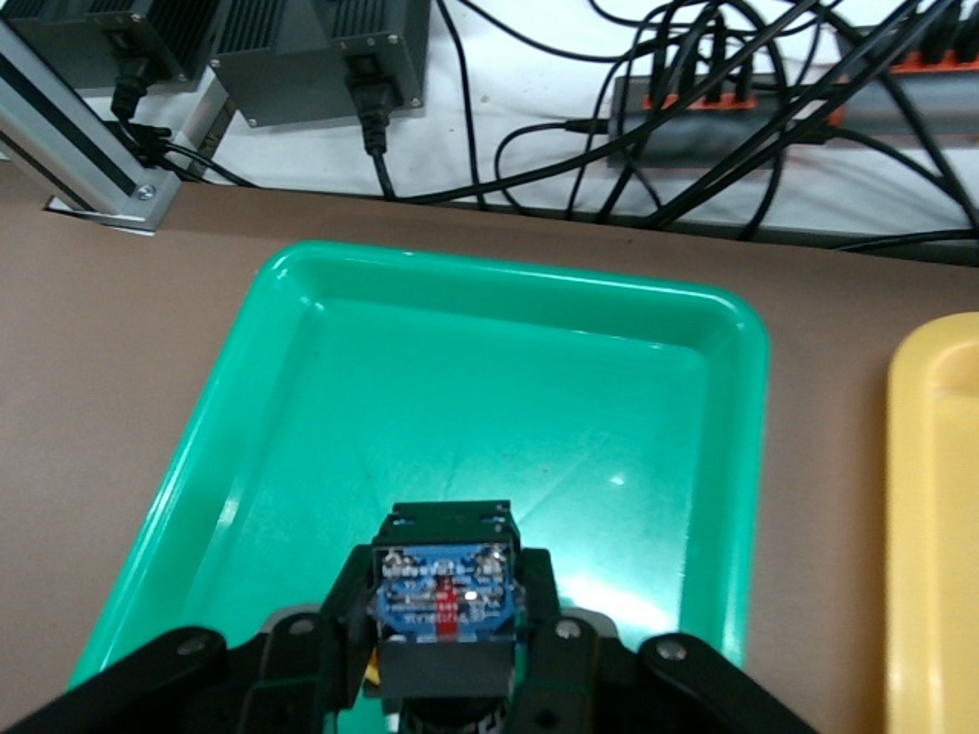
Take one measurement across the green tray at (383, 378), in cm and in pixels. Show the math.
Real size ≈ 25.3 cm
Opposite edges: (173, 462), (759, 446)
Size in the image = √((759 - 173)² + (462 - 446)²) = 586 px
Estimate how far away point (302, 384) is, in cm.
30.4
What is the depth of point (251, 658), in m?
0.114
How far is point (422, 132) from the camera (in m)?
0.372
